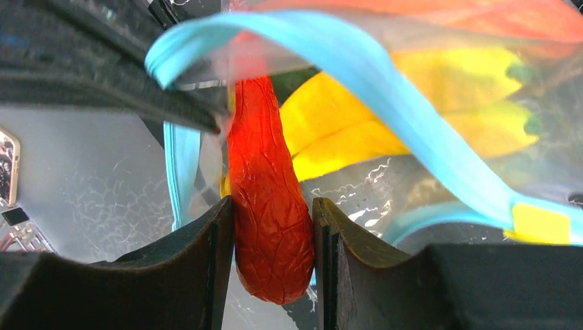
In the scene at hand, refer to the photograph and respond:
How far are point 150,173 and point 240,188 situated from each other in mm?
338

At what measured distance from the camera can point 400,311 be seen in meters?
0.050

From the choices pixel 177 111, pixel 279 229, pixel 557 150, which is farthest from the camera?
pixel 557 150

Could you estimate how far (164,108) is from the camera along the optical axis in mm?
78

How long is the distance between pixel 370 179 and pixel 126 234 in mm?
397

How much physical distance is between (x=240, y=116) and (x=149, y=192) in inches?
13.71

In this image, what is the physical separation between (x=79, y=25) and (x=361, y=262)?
78 millimetres

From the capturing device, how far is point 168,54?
69mm

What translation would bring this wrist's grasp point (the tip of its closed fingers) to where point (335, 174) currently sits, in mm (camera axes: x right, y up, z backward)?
(55, 10, -172)

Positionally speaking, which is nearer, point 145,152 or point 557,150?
point 557,150

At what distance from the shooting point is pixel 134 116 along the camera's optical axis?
15.89 inches

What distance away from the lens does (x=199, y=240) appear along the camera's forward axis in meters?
0.089

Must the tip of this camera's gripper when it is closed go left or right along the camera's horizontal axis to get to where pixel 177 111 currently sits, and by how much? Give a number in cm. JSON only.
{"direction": "left", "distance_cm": 2.3}

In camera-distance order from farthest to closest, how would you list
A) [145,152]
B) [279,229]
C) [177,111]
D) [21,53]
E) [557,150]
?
[145,152], [557,150], [279,229], [177,111], [21,53]

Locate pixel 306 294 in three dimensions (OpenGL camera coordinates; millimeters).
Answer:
(19, -158, -372)

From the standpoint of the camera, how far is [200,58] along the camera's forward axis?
7.3cm

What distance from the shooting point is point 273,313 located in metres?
0.403

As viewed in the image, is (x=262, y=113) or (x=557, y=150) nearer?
(x=262, y=113)

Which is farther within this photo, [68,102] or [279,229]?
[279,229]

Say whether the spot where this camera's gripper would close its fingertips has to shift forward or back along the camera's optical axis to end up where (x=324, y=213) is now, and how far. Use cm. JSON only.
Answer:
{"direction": "back", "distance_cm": 3.1}

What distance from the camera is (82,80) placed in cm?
6.6

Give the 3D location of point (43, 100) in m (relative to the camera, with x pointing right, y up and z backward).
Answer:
(-0.078, 0.021, -0.092)

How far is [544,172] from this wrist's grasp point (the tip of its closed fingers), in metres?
0.273

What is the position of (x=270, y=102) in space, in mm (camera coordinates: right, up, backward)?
(-10, 32, -146)

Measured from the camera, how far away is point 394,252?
76mm

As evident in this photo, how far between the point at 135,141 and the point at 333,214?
0.387m

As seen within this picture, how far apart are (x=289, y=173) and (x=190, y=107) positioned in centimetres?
6.5
